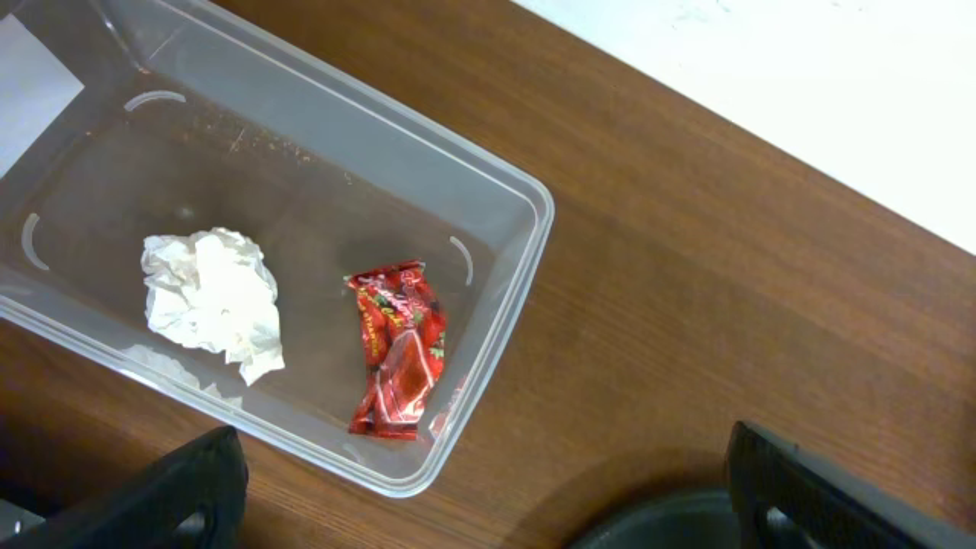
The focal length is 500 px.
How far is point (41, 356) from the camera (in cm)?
30.1
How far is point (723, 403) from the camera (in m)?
0.387
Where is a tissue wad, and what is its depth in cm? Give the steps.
Position in the image: (211, 310)
Edges: (146, 315), (274, 302)
Size in pixels = √((274 - 146)² + (315 - 302)²) = 129 px
Real size ≈ 8.1 cm
Depth = focal length · real size / size in pixels = 500 · 8.1 / 129 = 31.4 cm
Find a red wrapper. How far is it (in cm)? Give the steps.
Position in the image: (401, 314)
Edges: (395, 266), (399, 438)
Size in pixels = √((399 - 395)² + (438 - 266)²) = 172 px
Real size ≈ 10.9 cm
Depth = focal length · real size / size in pixels = 500 · 10.9 / 172 = 31.7 cm
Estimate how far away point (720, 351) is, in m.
0.398
